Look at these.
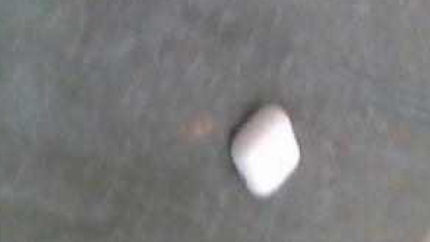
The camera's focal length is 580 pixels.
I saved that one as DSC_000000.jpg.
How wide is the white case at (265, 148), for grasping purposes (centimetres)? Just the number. 4.4
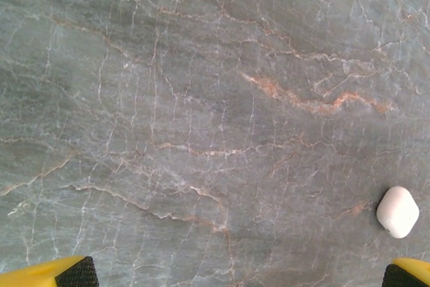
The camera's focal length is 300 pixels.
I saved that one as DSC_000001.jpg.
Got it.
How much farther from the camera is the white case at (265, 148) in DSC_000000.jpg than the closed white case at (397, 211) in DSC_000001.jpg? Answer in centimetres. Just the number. 5.1
